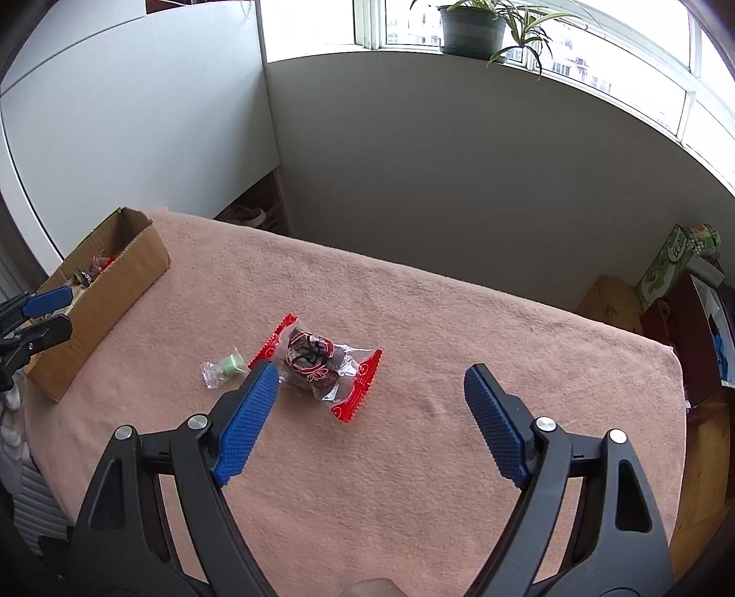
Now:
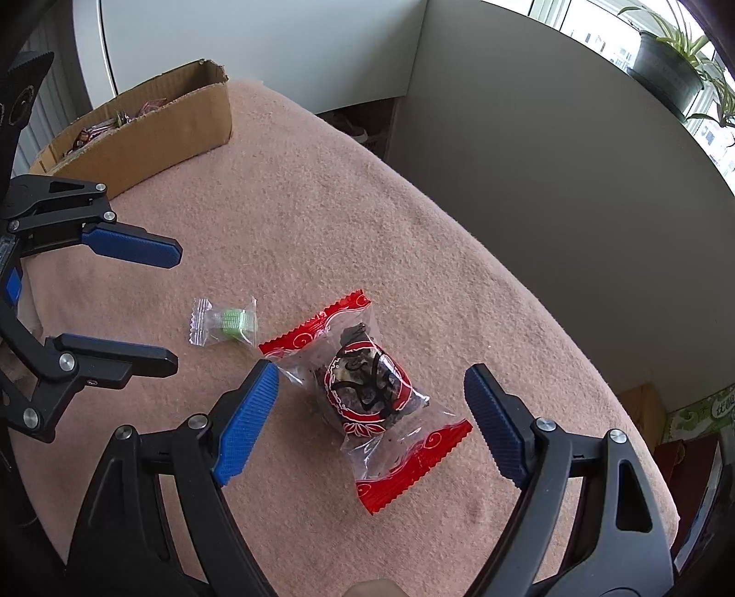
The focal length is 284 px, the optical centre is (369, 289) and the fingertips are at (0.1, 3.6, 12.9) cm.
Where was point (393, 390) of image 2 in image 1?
[323, 349]
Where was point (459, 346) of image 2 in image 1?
[364, 318]
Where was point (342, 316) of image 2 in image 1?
[285, 331]
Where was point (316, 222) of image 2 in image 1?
[251, 292]
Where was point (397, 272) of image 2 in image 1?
[309, 296]
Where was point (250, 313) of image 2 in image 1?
[236, 355]
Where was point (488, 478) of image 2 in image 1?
[423, 383]
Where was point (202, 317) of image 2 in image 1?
[209, 372]
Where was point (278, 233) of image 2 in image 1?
[232, 308]
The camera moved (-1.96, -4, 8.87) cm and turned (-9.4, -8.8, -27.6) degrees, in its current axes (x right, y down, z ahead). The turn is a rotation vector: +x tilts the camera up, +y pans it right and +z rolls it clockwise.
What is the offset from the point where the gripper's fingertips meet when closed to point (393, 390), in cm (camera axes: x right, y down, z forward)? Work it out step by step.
In image 1: (323, 349)
Lens distortion: small
Without the rotation = (323, 349) rotated by (9.4, 8.8, 27.6) degrees = (355, 286)
Parallax in y = 286 - 390 = -104 px
Pixels from centre = 286 - 289 = -3 px
Depth = (focal length × move down - pixels from centre × move ahead) / parallax = (284 × (-4) - (-3) × 8.87) / (-104) = (-1136 - (-26.61)) / (-104) = -1109.39 / (-104) = 10.7 cm
Right of the camera ≈ 0.9 cm
Down from the camera ≈ 4.0 cm
From the fingertips = (right, down, depth) - fingertips = (0.9, 4.0, 10.7) - (0.1, 3.6, 12.9) = (0.8, 0.4, -2.2) cm
Would closing now pinch that exact spot? yes
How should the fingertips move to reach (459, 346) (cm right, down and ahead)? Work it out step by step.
In image 1: (364, 318)
Lens distortion: small
Without the rotation = (364, 318) rotated by (9.4, 8.8, 27.6) degrees = (404, 278)
Parallax in y = 278 - 346 = -68 px
Pixels from centre = 278 - 289 = -11 px
Depth = (focal length × move down - pixels from centre × move ahead) / parallax = (284 × (-4) - (-11) × 8.87) / (-68) = (-1136 - (-97.57)) / (-68) = -1038.43 / (-68) = 15.3 cm
Right of the camera ≈ 5.1 cm
Down from the camera ≈ 3.2 cm
From the fingertips = (right, down, depth) - fingertips = (5.1, 3.2, 15.3) - (0.1, 3.6, 12.9) = (5.0, -0.4, 2.4) cm
Would closing now pinch that exact spot? no
